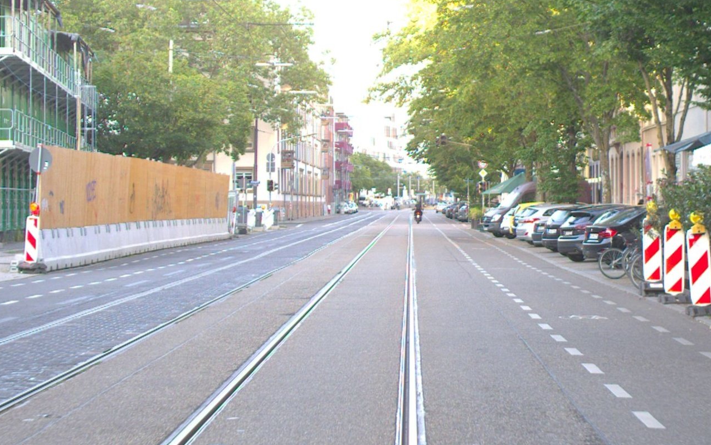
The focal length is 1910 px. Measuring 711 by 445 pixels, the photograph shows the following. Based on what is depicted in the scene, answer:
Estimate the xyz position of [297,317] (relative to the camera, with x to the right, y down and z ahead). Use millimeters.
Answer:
(-759, 1232, 25009)

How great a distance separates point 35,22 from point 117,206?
8512 millimetres

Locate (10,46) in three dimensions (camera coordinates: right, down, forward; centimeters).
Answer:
(-1048, -533, 5846)

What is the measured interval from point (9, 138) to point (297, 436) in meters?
47.3

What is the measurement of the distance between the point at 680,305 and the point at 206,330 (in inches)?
346

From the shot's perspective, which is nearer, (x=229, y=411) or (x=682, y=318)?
(x=229, y=411)

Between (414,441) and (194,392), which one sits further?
(194,392)

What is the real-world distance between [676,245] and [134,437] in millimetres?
20339

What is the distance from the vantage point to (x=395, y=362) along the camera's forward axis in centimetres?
1806

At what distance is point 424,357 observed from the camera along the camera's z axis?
19358 millimetres

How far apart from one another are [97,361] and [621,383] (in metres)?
5.24

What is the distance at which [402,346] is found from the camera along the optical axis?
65.3ft

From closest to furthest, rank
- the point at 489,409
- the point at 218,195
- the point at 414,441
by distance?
the point at 414,441
the point at 489,409
the point at 218,195

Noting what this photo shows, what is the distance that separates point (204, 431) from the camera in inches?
509

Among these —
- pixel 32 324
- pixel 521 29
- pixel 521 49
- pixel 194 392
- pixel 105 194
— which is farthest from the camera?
pixel 521 29

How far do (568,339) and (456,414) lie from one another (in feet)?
25.4

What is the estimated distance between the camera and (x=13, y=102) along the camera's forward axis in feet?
204

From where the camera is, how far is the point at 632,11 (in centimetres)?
3579

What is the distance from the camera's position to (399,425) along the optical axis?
1295 centimetres

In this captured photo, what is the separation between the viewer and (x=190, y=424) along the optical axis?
13123 mm

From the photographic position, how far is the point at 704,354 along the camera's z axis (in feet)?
64.9

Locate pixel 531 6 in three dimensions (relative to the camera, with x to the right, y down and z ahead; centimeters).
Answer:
(513, -624, 5547)

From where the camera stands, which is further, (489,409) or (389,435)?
(489,409)
